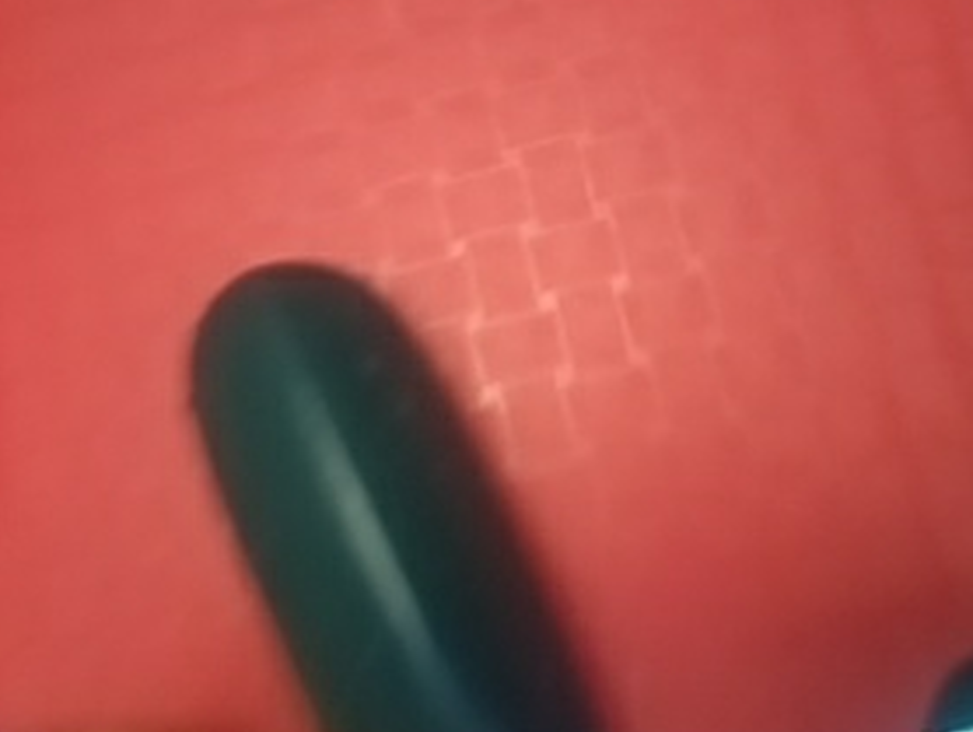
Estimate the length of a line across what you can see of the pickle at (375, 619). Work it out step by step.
True size ≈ 2.5 cm
Edges: (292, 659), (523, 550)
Apparent size = sqrt((523 - 292)^2 + (659 - 550)^2) = 255 px
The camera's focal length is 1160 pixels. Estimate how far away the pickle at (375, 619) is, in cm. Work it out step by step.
Depth = focal length * true size / apparent size = 1160 * 2.5 / 255 = 11.4 cm
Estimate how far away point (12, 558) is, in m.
0.127
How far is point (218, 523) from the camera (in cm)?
12.5
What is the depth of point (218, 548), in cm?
12.5
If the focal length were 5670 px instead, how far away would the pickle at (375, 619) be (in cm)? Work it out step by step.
Depth = focal length * true size / apparent size = 5670 * 2.5 / 255 = 55.6 cm
